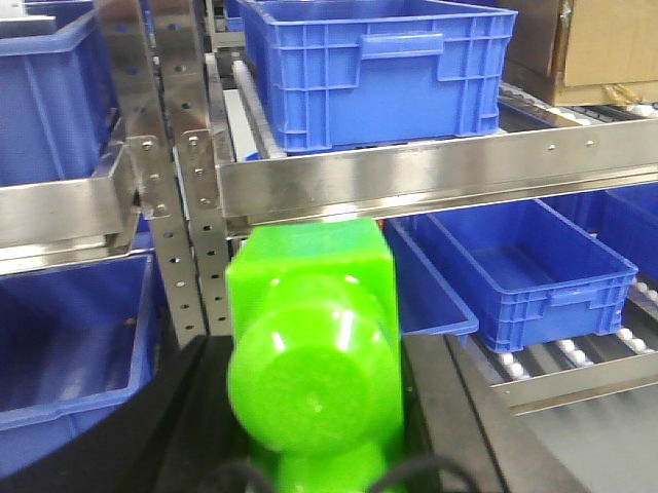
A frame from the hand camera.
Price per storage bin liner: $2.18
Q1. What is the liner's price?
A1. $2.18 each

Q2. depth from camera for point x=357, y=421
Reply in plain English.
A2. Approximately 8.7 cm.

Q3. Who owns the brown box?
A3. Can't tell from the photo.

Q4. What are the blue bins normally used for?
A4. They are normally used for storing and carrying items.

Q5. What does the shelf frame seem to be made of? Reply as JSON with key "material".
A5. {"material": "metal"}

